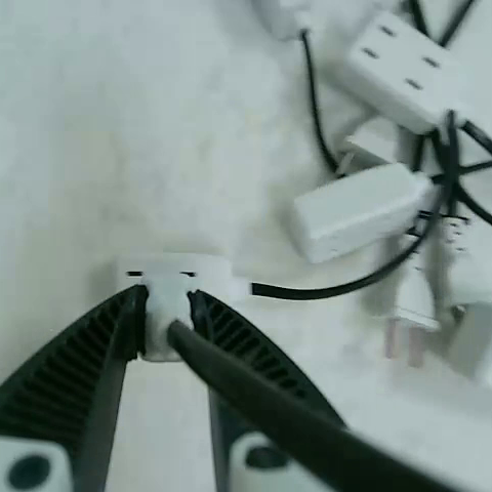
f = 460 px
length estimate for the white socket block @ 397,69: 5.3 centimetres.
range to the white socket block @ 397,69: 19.3 centimetres.
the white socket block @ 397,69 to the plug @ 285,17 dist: 7.4 centimetres.
